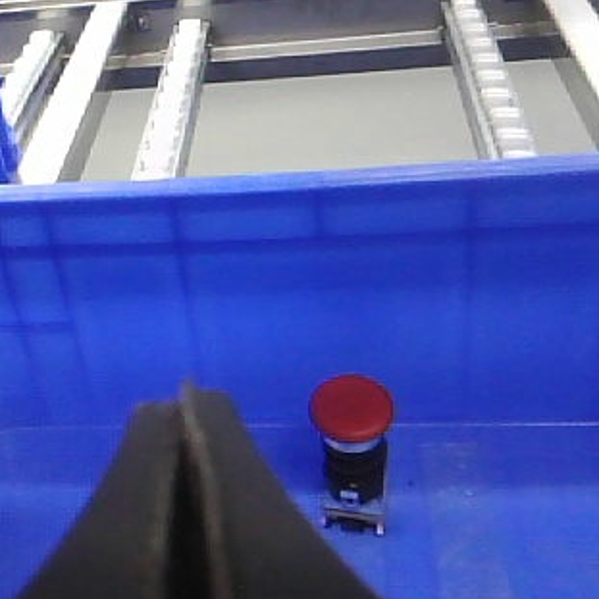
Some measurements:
| camera range to the red button (inches) | 17.2 |
| the red button measured width (inches) | 1.4 |
